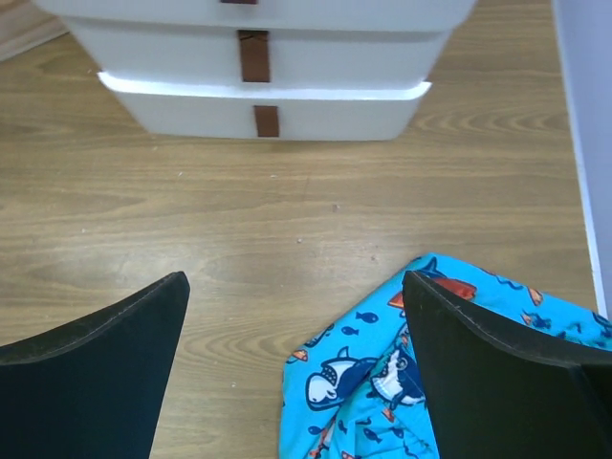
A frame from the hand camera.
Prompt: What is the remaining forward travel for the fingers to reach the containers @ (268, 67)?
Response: Roughly 0.17 m

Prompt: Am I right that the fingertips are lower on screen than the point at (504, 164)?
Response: Yes

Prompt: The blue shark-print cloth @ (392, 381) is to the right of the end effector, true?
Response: Yes

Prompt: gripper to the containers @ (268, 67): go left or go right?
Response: Left

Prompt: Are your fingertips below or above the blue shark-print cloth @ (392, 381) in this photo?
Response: Above

